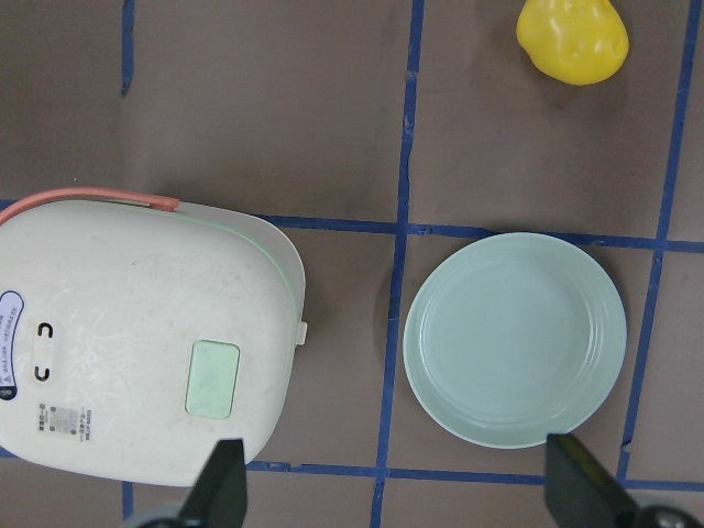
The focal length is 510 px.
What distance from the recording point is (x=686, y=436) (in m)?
0.494

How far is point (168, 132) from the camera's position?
0.443 meters

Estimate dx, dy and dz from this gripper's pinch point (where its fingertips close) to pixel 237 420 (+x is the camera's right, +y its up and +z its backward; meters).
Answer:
(-0.081, -0.032, -0.133)

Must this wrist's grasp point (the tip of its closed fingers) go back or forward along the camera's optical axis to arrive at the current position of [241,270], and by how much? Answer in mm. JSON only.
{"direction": "forward", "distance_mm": 123}

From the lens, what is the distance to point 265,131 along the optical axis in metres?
0.444

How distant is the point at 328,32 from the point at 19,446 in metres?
0.373

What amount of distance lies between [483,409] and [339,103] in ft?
1.010

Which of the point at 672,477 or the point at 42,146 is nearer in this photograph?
the point at 42,146

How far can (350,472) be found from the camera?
49.6 centimetres

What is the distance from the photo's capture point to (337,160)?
0.448m

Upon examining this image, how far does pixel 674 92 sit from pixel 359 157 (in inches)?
11.09

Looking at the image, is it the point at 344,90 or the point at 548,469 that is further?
the point at 344,90

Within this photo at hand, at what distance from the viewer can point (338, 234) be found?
1.504ft

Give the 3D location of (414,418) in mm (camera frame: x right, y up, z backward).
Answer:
(53, -151, -487)

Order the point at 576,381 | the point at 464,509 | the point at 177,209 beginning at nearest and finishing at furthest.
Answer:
1. the point at 177,209
2. the point at 576,381
3. the point at 464,509

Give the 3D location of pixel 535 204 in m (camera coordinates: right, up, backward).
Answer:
(0.158, 0.051, -0.456)

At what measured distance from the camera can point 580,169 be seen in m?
0.452

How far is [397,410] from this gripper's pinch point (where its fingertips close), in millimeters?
338

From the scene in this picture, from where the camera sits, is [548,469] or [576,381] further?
[576,381]

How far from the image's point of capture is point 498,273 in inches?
17.96

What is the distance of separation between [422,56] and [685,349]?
366mm

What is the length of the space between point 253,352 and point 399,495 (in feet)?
0.971

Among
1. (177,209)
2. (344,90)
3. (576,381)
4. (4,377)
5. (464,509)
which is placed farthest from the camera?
(464,509)

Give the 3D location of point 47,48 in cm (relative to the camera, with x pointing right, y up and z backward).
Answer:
(-26.5, 18.1, -43.1)

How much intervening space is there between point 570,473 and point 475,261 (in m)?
0.326

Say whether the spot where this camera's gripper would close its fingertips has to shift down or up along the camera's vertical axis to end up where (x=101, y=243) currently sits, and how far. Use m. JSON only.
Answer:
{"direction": "up", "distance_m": 0.069}

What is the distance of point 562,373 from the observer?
47.3 cm
